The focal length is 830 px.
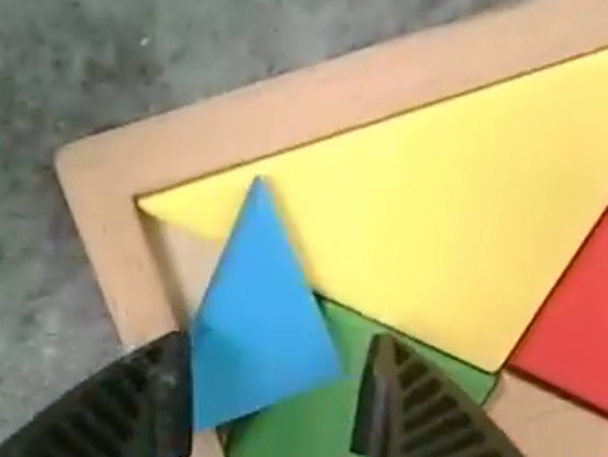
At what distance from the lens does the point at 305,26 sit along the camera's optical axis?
13.9cm

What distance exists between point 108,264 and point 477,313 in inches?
2.57

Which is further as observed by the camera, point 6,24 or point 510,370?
point 510,370

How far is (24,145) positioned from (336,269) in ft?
0.186

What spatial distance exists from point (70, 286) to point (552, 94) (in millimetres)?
88

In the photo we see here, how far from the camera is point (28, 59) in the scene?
0.131m

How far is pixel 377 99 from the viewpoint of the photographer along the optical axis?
137 mm

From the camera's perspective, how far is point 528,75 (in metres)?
0.140

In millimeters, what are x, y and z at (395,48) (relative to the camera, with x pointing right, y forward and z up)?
(15, 136, 29)

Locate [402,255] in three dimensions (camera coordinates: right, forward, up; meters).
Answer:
(0.017, 0.144, -0.005)

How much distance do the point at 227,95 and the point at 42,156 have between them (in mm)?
33

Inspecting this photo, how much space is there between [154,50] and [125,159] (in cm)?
1.9

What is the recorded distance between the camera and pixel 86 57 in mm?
133

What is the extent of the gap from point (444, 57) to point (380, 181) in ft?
0.074

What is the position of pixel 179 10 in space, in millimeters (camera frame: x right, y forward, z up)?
(-20, 134, 36)

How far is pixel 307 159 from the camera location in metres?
0.137

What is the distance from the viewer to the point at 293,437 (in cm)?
15.4

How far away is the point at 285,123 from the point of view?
0.442 feet

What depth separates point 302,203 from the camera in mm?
139
